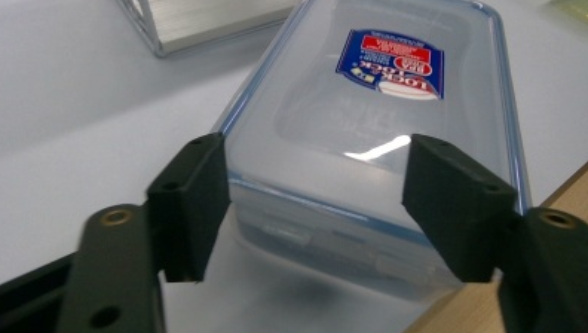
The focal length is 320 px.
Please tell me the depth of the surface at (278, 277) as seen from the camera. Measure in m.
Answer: 0.163 m
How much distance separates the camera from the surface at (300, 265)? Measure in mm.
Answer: 168 mm
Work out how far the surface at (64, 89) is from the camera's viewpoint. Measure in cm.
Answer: 23.2 cm
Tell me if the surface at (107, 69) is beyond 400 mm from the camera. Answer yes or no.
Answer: No
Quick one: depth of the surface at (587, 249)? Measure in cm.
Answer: 6.1 cm
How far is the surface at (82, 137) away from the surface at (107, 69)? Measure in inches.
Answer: 2.8 in
